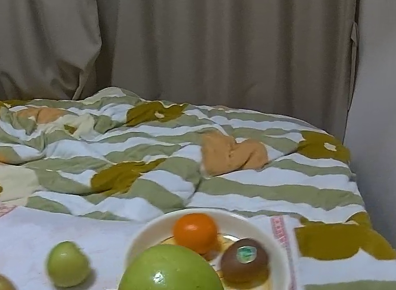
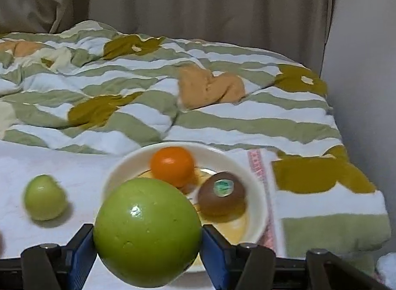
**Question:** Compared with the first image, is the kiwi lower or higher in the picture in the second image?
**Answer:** higher

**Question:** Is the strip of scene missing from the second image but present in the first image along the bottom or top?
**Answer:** top

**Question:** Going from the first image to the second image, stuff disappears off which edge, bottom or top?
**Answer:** top

